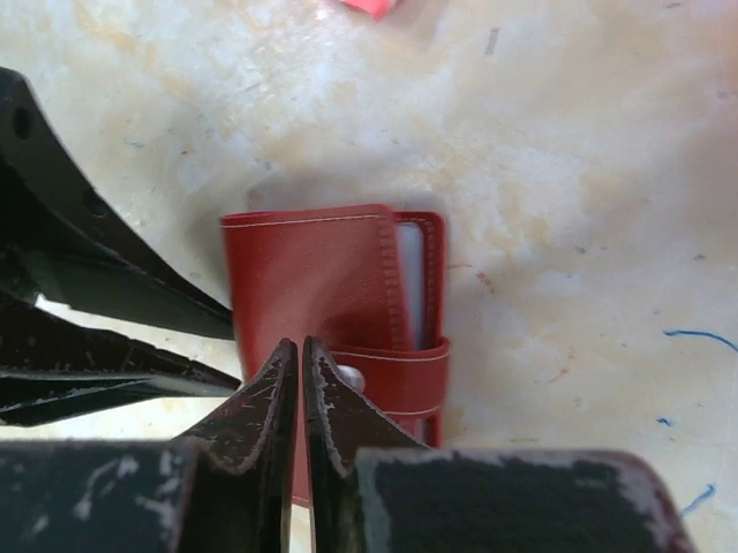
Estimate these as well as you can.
How far forward must the end effector still travel before its fingertips draw even with the card holder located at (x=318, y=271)? Tell me briefly.
2.2 cm.
Find the left/right offset of the card holder relative to the tips of the gripper. Tell me briefly.
I'd say 0.5 cm right.
